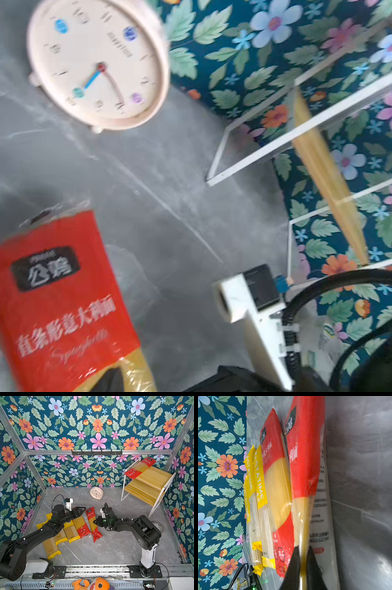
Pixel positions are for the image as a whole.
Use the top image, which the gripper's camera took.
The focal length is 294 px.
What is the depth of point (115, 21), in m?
0.251
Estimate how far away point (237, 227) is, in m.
0.528
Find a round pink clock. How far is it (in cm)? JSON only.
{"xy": [100, 54], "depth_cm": 27.1}
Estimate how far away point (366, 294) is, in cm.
71.1
